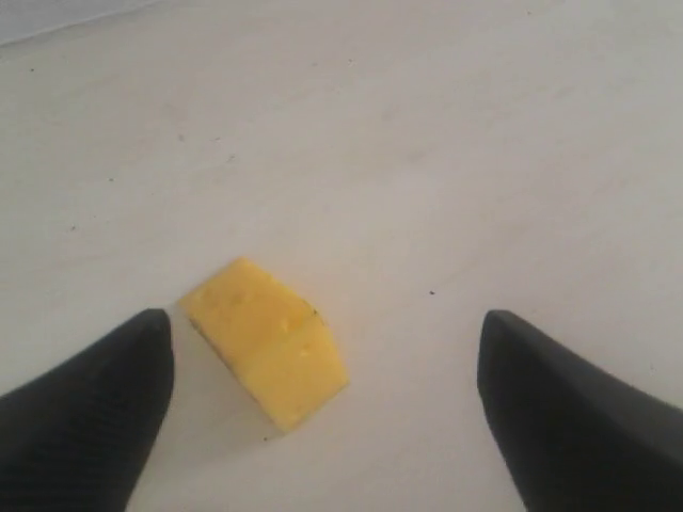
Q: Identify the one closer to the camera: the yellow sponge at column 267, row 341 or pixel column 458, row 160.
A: The yellow sponge at column 267, row 341
